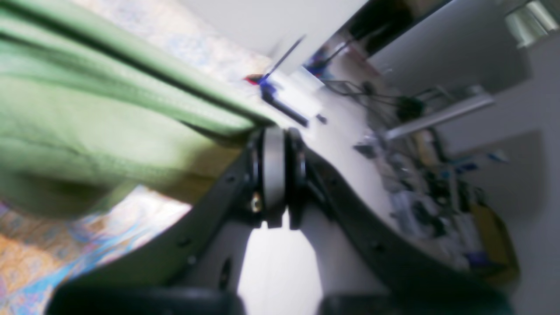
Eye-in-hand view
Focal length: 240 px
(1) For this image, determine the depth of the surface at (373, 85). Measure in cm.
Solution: approx. 130.2 centimetres
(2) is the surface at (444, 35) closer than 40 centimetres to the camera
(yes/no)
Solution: no
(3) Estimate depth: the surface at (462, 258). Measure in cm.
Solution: approx. 107.2 centimetres
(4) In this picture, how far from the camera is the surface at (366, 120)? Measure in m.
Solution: approx. 1.060 metres
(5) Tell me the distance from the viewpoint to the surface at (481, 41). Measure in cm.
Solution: approx. 78.9 centimetres
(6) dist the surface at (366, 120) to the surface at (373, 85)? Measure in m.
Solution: approx. 0.354 metres
